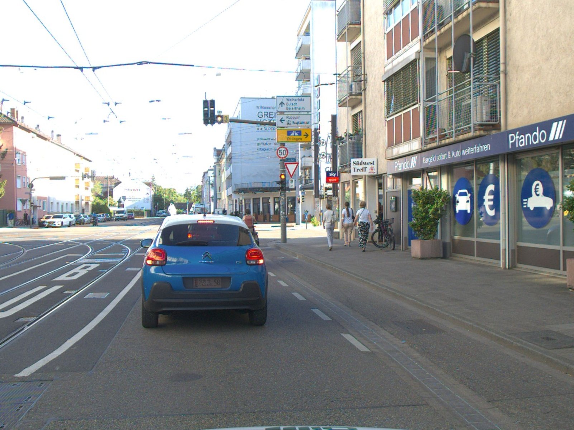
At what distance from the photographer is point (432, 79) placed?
16.6 metres

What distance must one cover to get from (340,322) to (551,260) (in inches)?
227

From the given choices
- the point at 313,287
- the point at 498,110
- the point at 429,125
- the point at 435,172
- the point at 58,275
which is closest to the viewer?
the point at 313,287

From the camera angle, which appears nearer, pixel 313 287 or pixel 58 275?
pixel 313 287

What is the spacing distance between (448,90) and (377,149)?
752 cm

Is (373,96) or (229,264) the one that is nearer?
(229,264)

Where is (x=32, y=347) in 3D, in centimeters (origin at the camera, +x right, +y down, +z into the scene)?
(-289, 144, 656)

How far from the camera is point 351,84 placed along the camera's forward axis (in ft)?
78.1

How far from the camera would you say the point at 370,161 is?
874 inches

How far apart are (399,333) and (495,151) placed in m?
6.65

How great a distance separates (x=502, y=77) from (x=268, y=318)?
8.44 m

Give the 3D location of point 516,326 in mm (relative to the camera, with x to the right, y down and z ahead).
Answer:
(2828, 1316, 7171)

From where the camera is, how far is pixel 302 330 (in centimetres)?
767

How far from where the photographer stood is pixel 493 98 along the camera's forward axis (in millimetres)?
13482

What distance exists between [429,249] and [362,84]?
32.8ft

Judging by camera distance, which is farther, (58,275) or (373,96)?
(373,96)

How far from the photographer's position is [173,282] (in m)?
7.25

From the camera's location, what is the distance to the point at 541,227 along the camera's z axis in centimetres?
1191

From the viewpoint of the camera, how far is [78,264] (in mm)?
16848

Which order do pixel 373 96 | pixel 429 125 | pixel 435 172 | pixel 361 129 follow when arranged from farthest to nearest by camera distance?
pixel 361 129 > pixel 373 96 > pixel 435 172 > pixel 429 125

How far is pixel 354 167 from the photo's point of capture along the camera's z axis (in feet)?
73.7

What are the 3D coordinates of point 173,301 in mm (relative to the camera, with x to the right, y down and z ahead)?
(-1421, 1029, 7249)

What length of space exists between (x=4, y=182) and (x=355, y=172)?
2382 inches
